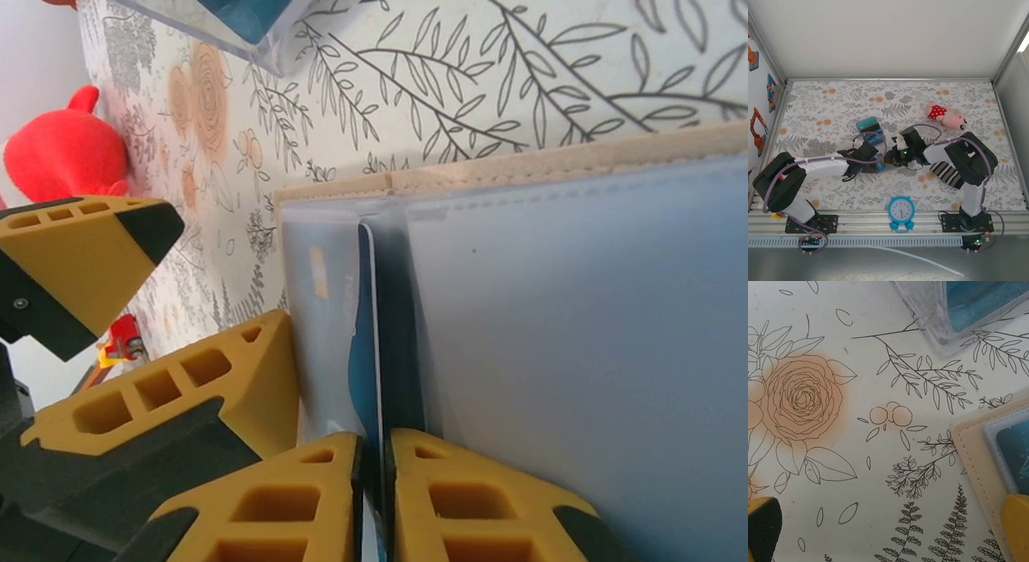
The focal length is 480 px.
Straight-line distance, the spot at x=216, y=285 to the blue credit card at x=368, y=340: 14.0 centimeters.
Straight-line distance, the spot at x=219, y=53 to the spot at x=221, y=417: 12.5 centimeters.
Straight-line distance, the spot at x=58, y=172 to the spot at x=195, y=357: 27.7 centimeters.
